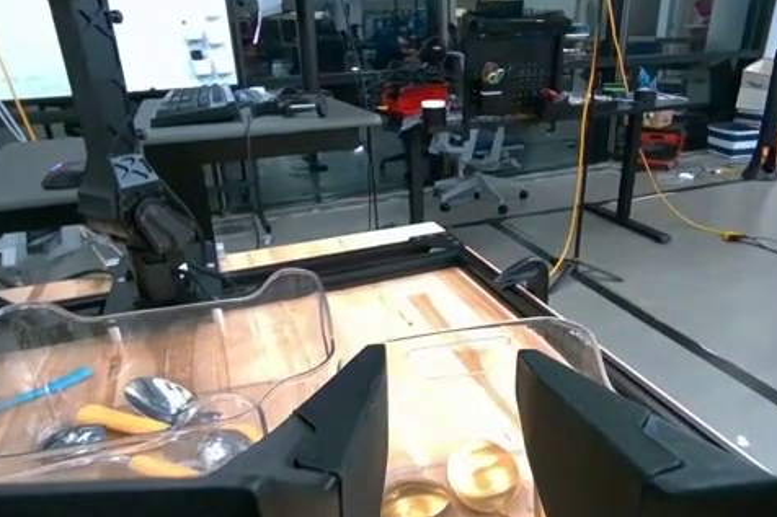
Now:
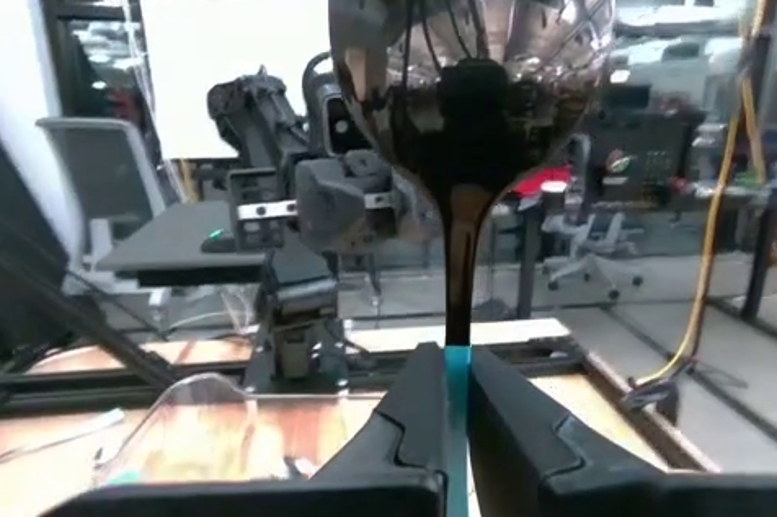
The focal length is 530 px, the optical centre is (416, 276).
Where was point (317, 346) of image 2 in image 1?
[183, 266]
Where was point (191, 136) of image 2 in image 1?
[26, 74]
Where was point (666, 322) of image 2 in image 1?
[550, 230]
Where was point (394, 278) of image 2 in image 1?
[284, 215]
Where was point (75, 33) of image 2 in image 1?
out of view
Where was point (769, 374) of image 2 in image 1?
[639, 267]
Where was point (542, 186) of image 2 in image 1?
[422, 104]
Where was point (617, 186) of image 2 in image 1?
[494, 98]
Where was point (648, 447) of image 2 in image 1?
[522, 320]
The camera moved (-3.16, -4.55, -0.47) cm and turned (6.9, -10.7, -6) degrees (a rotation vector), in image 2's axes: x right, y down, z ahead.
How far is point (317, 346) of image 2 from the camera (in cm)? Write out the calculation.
Same point in image 1: (183, 266)
Lens distortion: small
Without the rotation = (183, 266) rotated by (-6.9, 10.7, 6) degrees = (292, 311)
Disparity in y = 311 - 346 = -35 px
Pixels from centre = 311 - 276 = 35 px
Depth = (focal length * move down - pixels from centre * move ahead) / disparity = (530 * (-4.55) - 35 * (-0.47)) / (-35) = (-2411.5 - (-16.45)) / (-35) = -2395.05 / (-35) = 68.4 cm
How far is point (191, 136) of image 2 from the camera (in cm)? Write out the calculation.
Same point in image 1: (26, 74)
Lens distortion: small
Without the rotation = (26, 74) rotated by (-6.9, 10.7, 6) degrees = (189, 132)
Disparity in y = 132 - 136 = -4 px, too small to triangulate
Estimated depth: about 289.3 cm
